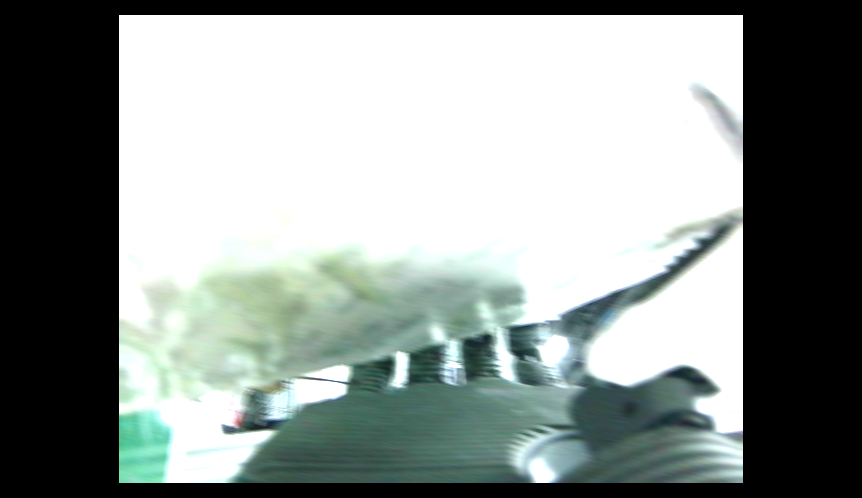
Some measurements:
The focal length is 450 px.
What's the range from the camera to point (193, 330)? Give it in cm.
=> Around 8.6 cm.
